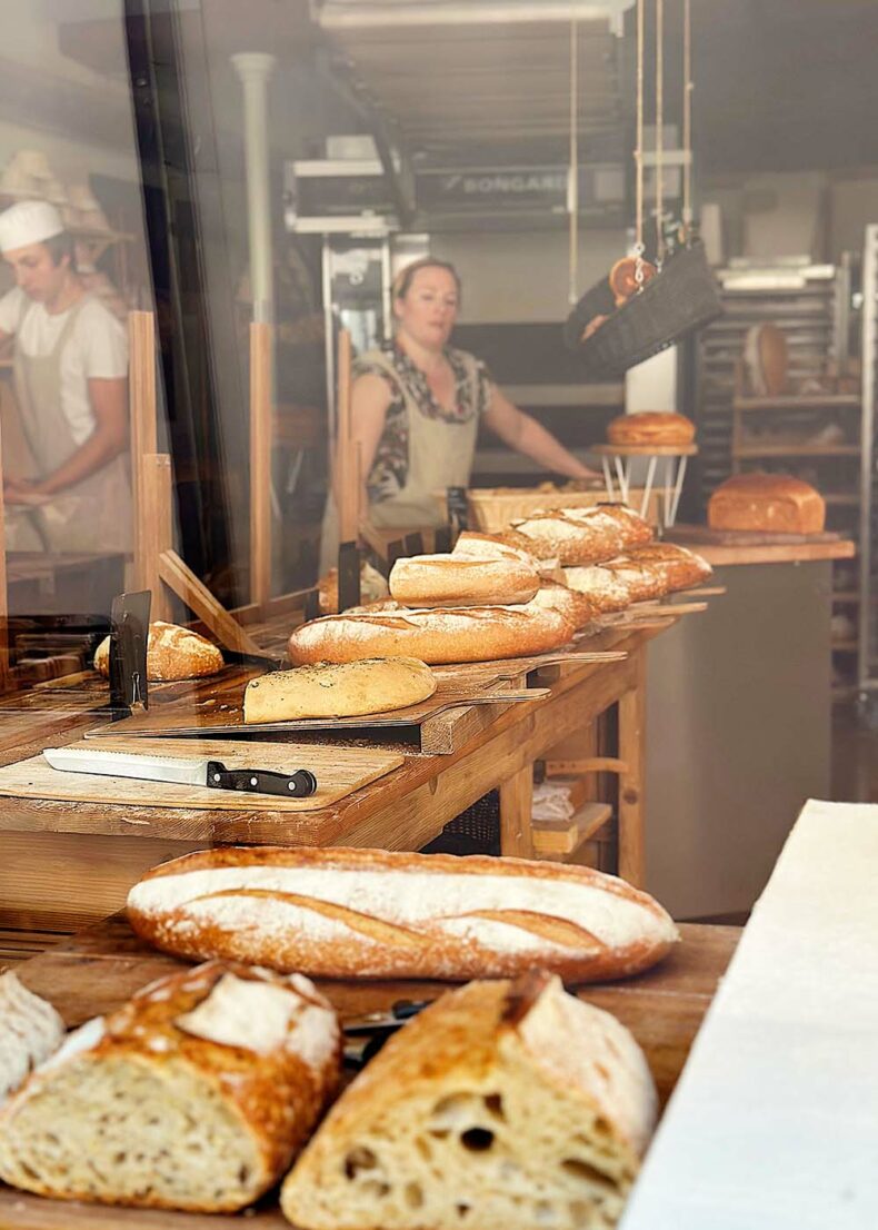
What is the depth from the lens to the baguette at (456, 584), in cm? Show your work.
Opposite edges: (388, 580), (540, 580)
Actual size across the view: about 25.0 cm
Apparent size = 540 - 388 = 152 px
Focal length: about 1470 px
Depth = focal length * actual size / apparent size = 1470 * 25.0 / 152 = 241.8 cm
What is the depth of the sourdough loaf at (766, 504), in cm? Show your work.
Opposite edges: (708, 501), (825, 507)
Actual size across the view: about 35.1 cm
Apparent size = sqrt((825 - 708)^2 + (507 - 501)^2) = 117 px
Depth = focal length * actual size / apparent size = 1470 * 35.1 / 117 = 441.0 cm
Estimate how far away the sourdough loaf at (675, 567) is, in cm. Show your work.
Opposite edges: (630, 554), (713, 574)
Actual size across the view: about 18.7 cm
Apparent size = sqrt((713 - 630)^2 + (574 - 554)^2) = 85 px
Depth = focal length * actual size / apparent size = 1470 * 18.7 / 85 = 323.4 cm
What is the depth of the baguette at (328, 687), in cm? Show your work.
Opposite edges: (243, 699), (436, 684)
Actual size across the view: about 23.2 cm
Apparent size = sqrt((436 - 243)^2 + (699 - 684)^2) = 194 px
Depth = focal length * actual size / apparent size = 1470 * 23.2 / 194 = 175.8 cm
